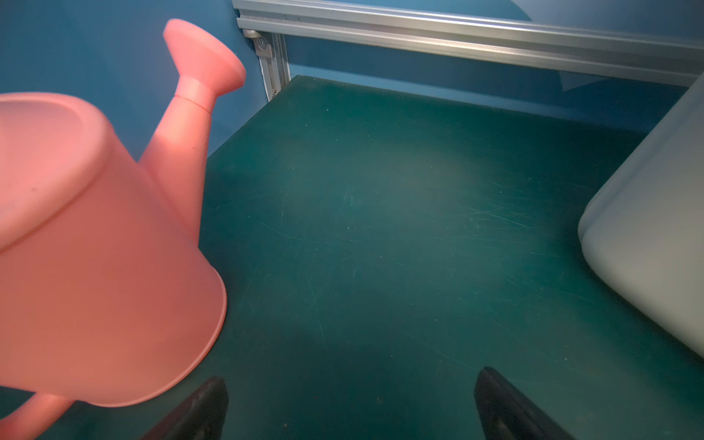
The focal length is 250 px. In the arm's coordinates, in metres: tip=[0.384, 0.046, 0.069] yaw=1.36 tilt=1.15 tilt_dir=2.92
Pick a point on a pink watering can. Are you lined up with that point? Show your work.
Pink watering can: at (95, 248)
Where the gripper would land, going straight down: (341, 411)
Gap right in the picture ≈ -0.082 m
Gap up in the picture ≈ 0.030 m
Picture right, in the arm's axes = (cos(yaw), sin(yaw)) = (cos(1.36), sin(1.36)) = (0.209, 0.978)
Picture up, in the arm's axes = (-sin(yaw), cos(yaw)) = (-0.978, 0.209)
Move = gap right × picture right + gap up × picture up = -0.082 × (0.209, 0.978) + 0.030 × (-0.978, 0.209) = (-0.046, -0.074) m
New position = tip + move = (0.384, 0.046) + (-0.046, -0.074) = (0.338, -0.028) m
Distance to move = √((-0.046)² + (-0.074)²) = 0.087 m
Lined up (within 0.02 m)? 0.087 ≥ 0.02, so no
